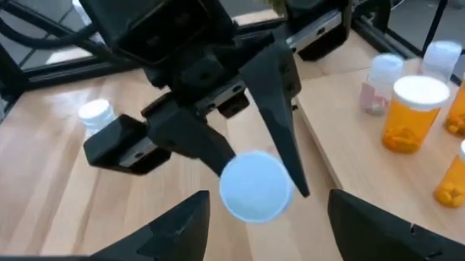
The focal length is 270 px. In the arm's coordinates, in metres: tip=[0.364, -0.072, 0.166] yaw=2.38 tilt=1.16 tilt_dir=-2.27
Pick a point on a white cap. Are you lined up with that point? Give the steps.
White cap: pixel (254, 184)
Going straight down, the gripper lands at: (268, 199)
Error right in the image ≈ -0.004 m
Error up in the image ≈ -0.001 m
Image right, in the arm's axes = (cos(yaw), sin(yaw)) = (cos(2.38), sin(2.38)) = (-0.724, 0.690)
Image up, in the arm's axes = (-sin(yaw), cos(yaw)) = (-0.690, -0.724)
Move = error right × image right + error up × image up = -0.004 × (-0.724, 0.690) + (-0.001) × (-0.690, -0.724) = (0.004, -0.002) m
Target = tip + move = (0.364, -0.072) + (0.004, -0.002) = (0.368, -0.074) m
Length of the move = √(0.004² + (-0.002)²) = 0.004 m
Lined up (within 0.02 m)? 0.004 < 0.02, so yes
